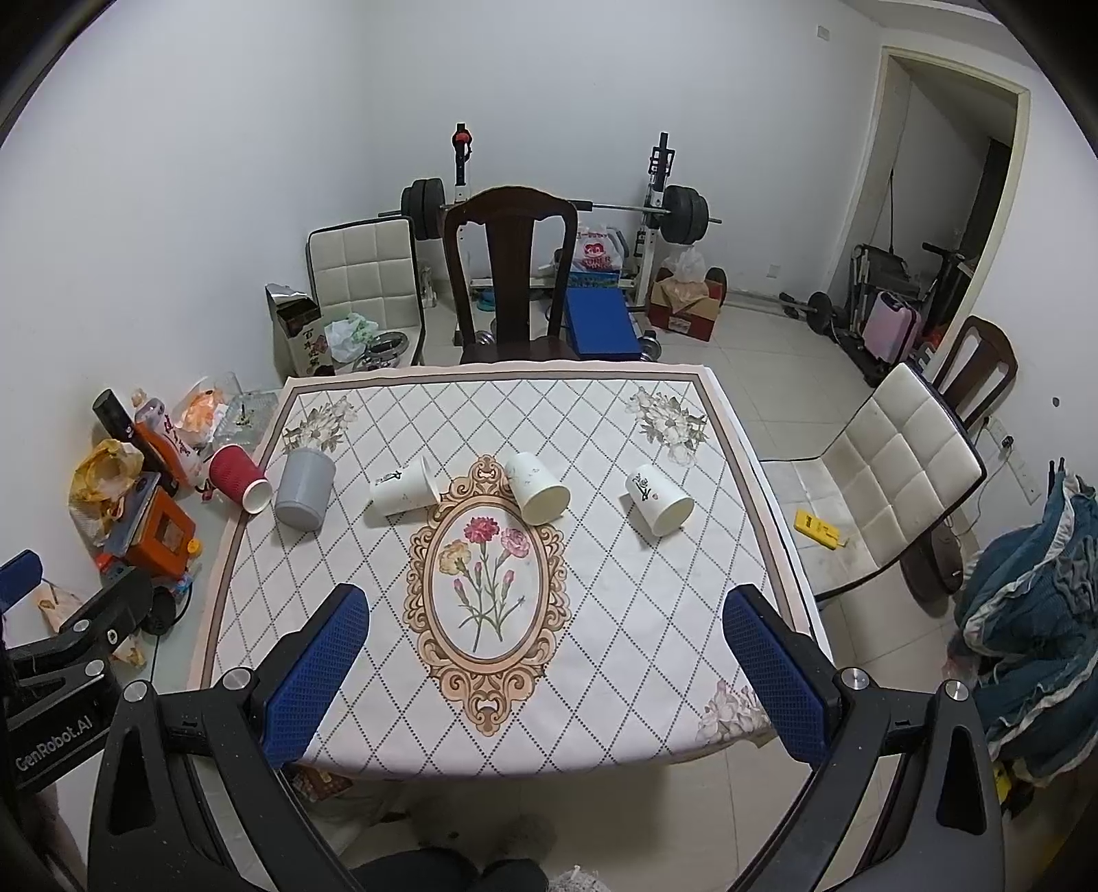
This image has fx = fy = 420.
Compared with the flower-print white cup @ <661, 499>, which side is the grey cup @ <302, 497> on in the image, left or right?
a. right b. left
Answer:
b.
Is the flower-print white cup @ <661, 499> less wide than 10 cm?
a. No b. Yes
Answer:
b.
